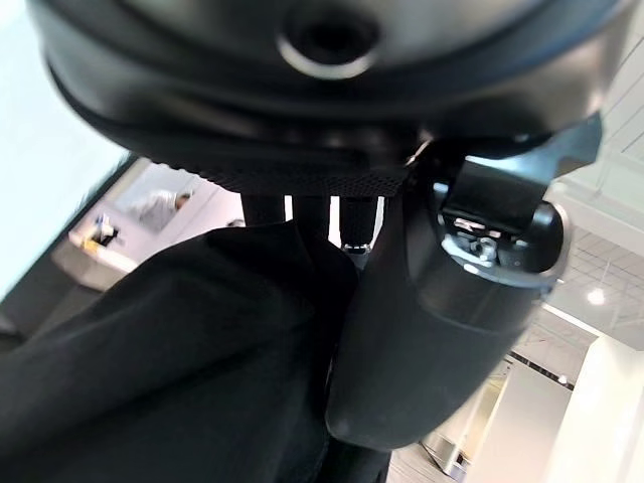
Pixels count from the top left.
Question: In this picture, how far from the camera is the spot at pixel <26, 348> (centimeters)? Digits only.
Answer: 9.0

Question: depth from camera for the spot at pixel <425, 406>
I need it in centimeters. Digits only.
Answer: 8.4

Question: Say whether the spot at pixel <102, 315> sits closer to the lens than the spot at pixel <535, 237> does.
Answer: no

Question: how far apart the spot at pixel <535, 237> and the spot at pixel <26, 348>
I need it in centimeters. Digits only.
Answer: 14.0

